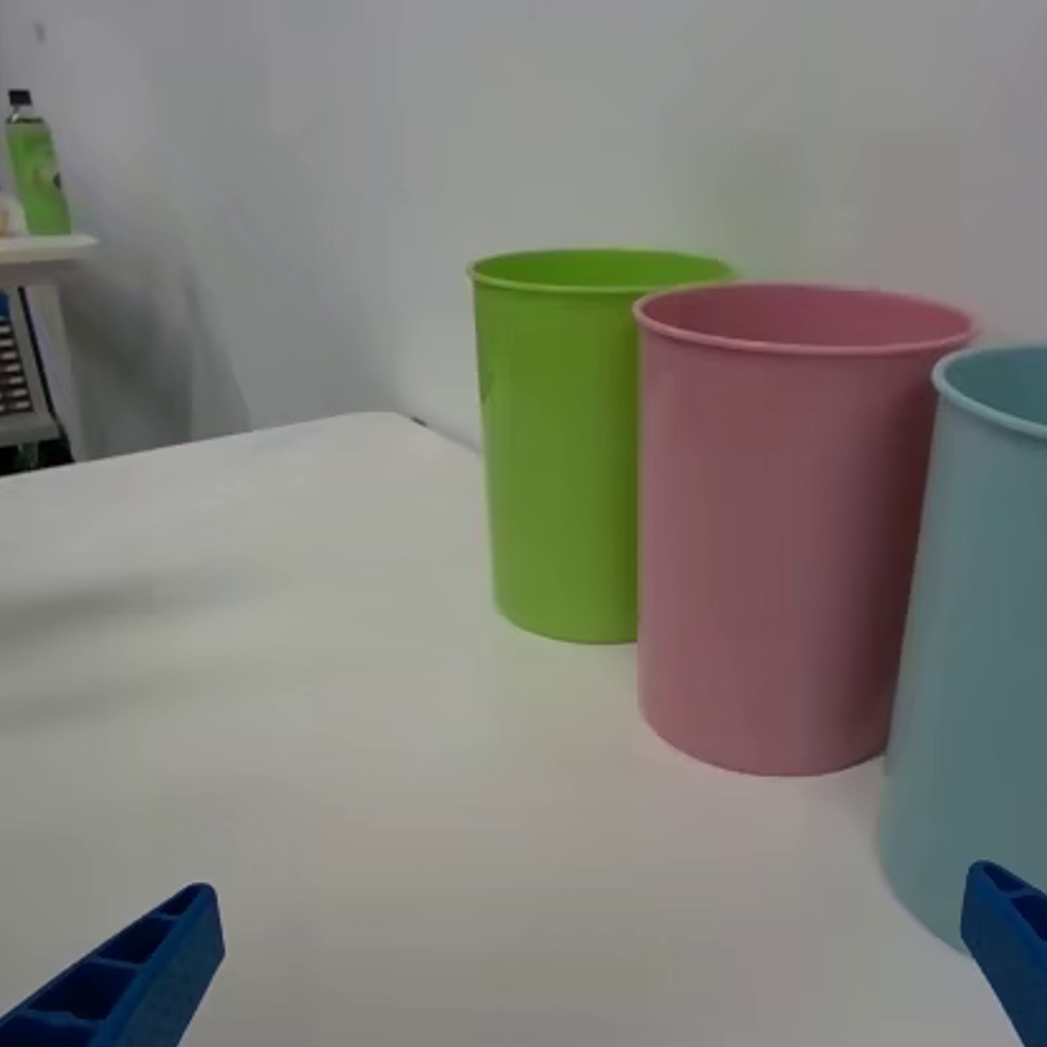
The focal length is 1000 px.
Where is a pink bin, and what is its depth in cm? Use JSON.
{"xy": [780, 471], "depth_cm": 43.6}
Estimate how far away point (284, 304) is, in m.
1.313
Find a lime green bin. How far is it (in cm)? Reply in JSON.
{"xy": [557, 352], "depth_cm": 55.3}
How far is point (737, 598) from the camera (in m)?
0.473
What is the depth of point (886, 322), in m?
0.526
